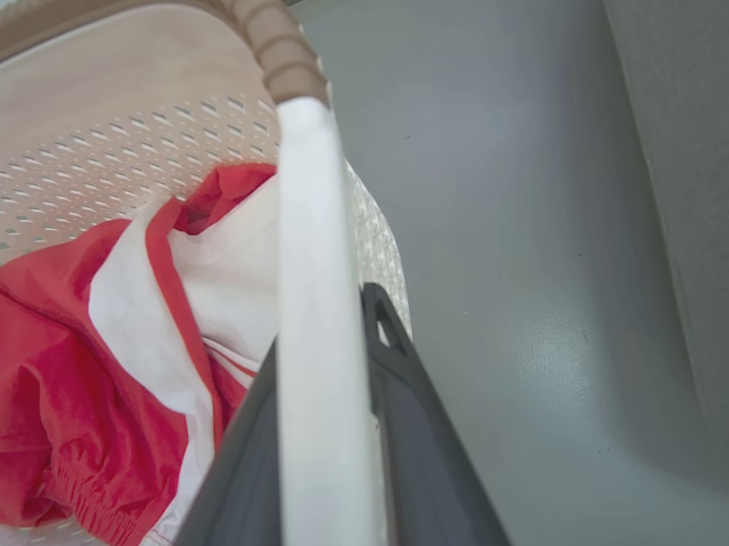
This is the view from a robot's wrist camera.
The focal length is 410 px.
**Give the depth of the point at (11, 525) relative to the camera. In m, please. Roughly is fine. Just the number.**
0.20

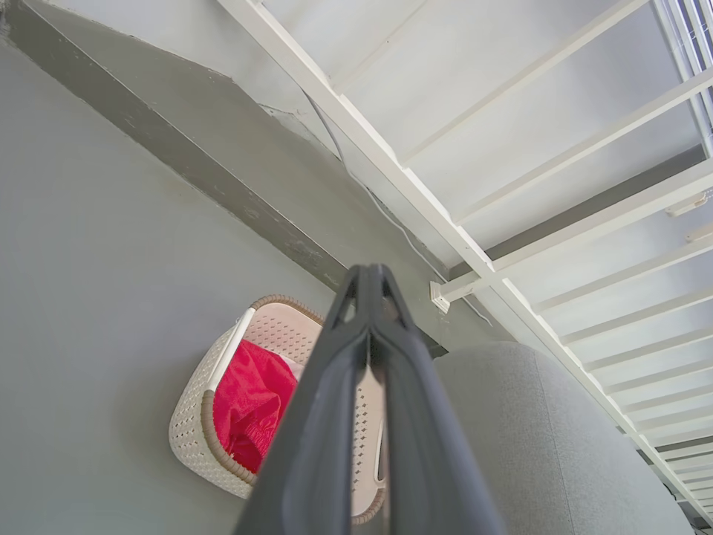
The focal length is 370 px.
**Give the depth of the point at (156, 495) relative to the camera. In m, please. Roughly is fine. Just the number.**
0.41

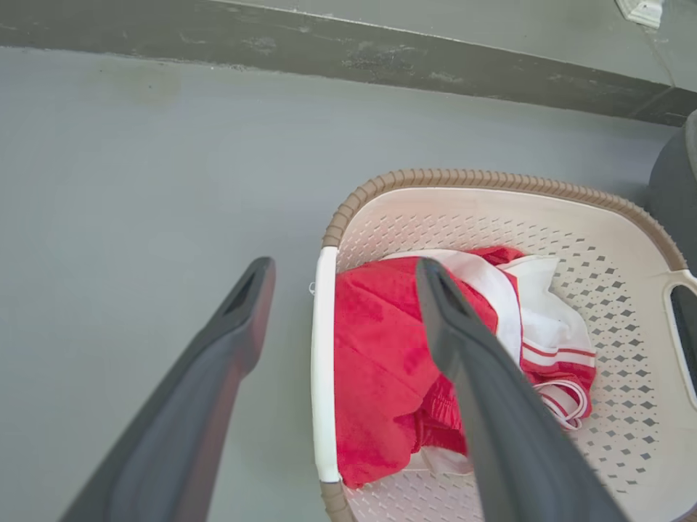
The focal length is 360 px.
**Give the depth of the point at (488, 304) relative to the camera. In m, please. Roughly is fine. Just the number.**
0.27

